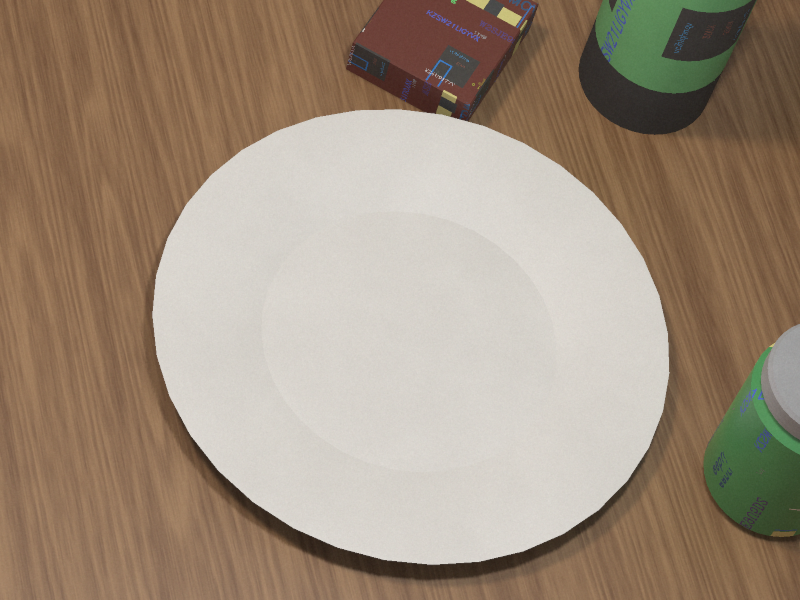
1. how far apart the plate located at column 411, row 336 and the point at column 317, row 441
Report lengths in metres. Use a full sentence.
The distance of the plate located at column 411, row 336 from the point at column 317, row 441 is about 0.08 m.
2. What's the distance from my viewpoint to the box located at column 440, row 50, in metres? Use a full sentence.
The box located at column 440, row 50 appears at a camera distance of 1.34 m.
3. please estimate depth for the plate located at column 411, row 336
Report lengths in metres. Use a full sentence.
The plate located at column 411, row 336 has a depth from the camera of 1.27 m.
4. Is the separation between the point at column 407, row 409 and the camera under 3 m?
Yes
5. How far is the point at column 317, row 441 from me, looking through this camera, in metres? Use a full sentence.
From the lens, the point at column 317, row 441 is about 1.23 m away.
